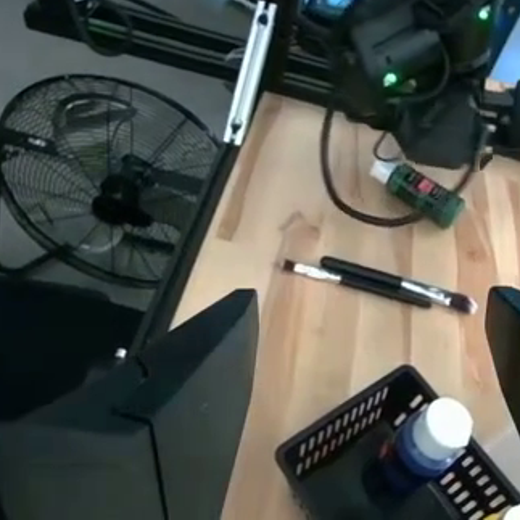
> Lateral shift needed to align the end effector with the black basket at [326, 456]? No need to be exact.
Left 2 centimeters
> how much left or right till im lined up with the white cap at [443, 429]
No need to be exact.
Right 5 centimeters
> on the wrist cam picture how far up or down is the white cap at [443, 429] from where the fingers aim
No need to be exact.
Down 14 centimeters
> What's the forward offset of the black basket at [326, 456] from the fingertips along the tool axis? No need to be exact.
17 centimeters
> The white cap at [443, 429]: still ahead of the fingertips after they advance 29 centimeters in the direction they face?
Nope
